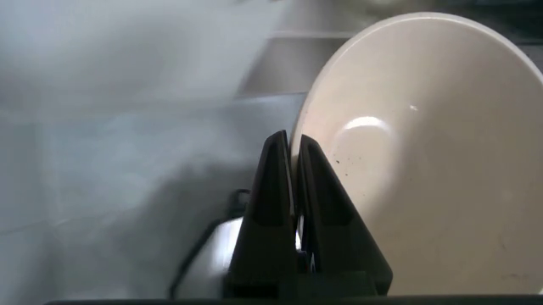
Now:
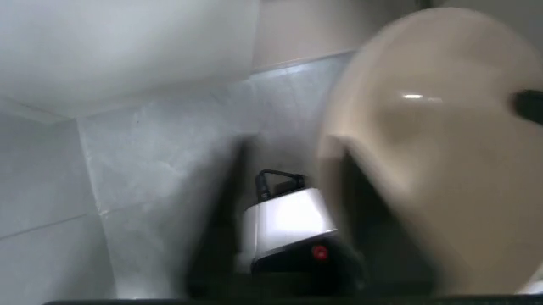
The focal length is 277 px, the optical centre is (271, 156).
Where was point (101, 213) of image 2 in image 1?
[60, 222]
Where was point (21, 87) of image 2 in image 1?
[16, 90]
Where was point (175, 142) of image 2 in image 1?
[147, 155]
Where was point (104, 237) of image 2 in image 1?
[58, 248]
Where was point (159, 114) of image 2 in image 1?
[134, 127]
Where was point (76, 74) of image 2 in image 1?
[78, 84]
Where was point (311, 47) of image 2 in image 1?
[286, 84]
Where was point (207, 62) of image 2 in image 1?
[199, 87]
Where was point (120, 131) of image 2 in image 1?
[90, 139]
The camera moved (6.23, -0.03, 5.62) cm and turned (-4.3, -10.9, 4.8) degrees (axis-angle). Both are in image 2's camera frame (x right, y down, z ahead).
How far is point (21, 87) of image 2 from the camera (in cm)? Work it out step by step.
Same point in image 1: (16, 90)
Lens distortion: small
With the camera's turn undone = (16, 90) rotated by (4.3, 10.9, -4.8) degrees = (92, 95)
Disparity in x = 92 - 21 = 71 px
Pixels from centre = 92 - 271 = -179 px
Depth = (focal length × move right - pixels from centre × move ahead) / disparity = (277 × 6.23 - (-179) × 5.62) / 71 = (1725.71 - (-1005.98)) / 71 = 2731.69 / 71 = 38.5 cm
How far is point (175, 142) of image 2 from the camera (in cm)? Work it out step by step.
Same point in image 1: (147, 155)
Lens distortion: small
With the camera's turn undone = (147, 155) rotated by (4.3, 10.9, -4.8) degrees = (205, 142)
Disparity in x = 205 - 175 = 30 px
Pixels from centre = 205 - 271 = -66 px
Depth = (focal length × move right - pixels from centre × move ahead) / disparity = (277 × 6.23 - (-66) × 5.62) / 30 = (1725.71 - (-370.92)) / 30 = 2096.63 / 30 = 69.9 cm
